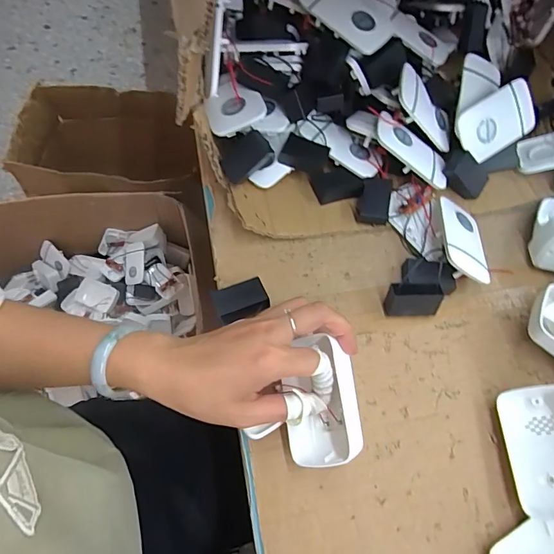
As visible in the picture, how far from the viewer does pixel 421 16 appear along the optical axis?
533mm

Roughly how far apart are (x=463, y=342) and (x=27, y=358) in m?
0.38

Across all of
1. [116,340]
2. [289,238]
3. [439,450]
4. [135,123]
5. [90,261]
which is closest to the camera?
[116,340]

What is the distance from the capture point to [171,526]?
17.50 inches

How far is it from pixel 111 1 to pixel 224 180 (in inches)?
75.07

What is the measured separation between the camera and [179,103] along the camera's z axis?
26.4 centimetres

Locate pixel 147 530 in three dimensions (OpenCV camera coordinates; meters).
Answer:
(-0.140, 0.274, 0.440)

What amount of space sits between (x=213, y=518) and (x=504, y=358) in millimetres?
349

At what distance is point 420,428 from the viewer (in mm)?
353

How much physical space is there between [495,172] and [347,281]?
223 millimetres

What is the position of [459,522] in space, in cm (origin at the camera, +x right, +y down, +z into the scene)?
(14.5, 19.4, 32.2)

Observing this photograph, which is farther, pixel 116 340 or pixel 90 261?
pixel 90 261

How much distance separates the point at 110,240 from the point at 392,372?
2.714 ft

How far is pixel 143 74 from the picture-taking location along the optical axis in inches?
63.82

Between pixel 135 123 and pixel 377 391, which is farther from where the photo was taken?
pixel 135 123

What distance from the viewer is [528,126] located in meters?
0.45

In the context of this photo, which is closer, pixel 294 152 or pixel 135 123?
pixel 294 152

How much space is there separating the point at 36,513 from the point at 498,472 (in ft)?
1.11

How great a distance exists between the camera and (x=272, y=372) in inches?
10.98

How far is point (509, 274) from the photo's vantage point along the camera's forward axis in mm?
425

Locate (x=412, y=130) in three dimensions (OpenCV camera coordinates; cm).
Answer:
(14.6, -15.8, 43.9)

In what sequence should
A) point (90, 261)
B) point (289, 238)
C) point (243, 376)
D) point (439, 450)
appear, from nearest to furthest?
1. point (243, 376)
2. point (439, 450)
3. point (289, 238)
4. point (90, 261)

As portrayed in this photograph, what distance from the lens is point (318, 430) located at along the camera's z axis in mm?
331
